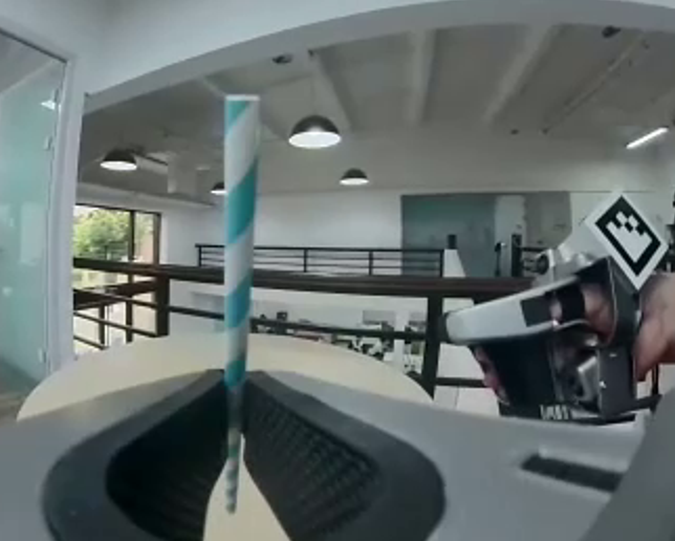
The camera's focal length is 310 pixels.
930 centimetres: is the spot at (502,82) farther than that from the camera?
No.
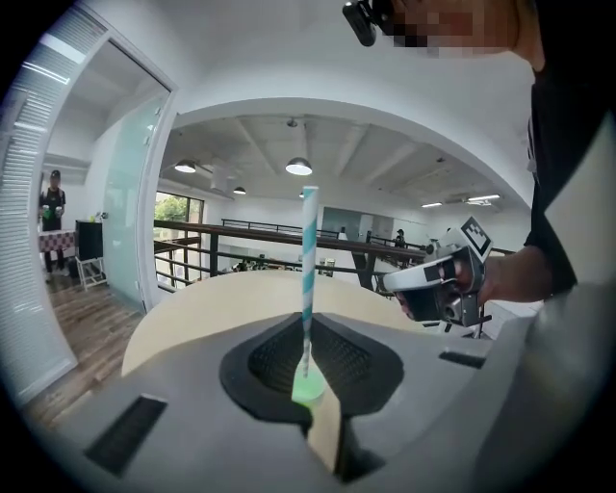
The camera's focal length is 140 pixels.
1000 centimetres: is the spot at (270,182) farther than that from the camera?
No.
